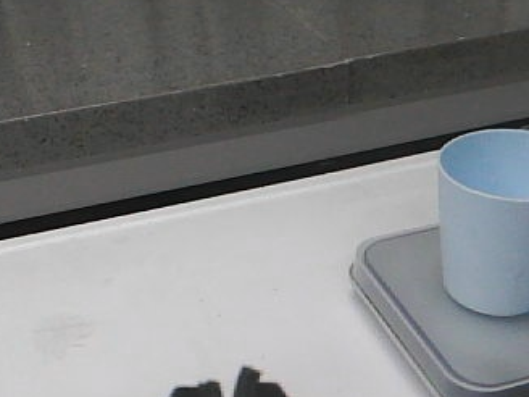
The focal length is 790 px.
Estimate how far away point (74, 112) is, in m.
0.564
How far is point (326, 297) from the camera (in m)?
0.522
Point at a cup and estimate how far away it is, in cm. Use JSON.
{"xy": [513, 184], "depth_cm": 44.4}
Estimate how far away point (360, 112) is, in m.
0.646
